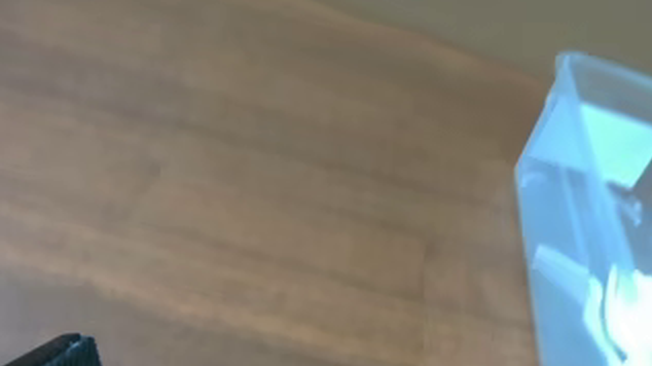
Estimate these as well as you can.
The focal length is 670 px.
Question: Check whether the distance from the camera to point [48, 295] exceeds 41 cm.
Answer: Nope.

Question: Estimate the distance that separates point [48, 60] and point [539, 200]. Use centimeters.
Answer: Best guess: 32.6 cm.

Question: how far away is point [95, 140] from the camera in this shot
Use centimeters.
Answer: I'd estimate 40.4 cm.

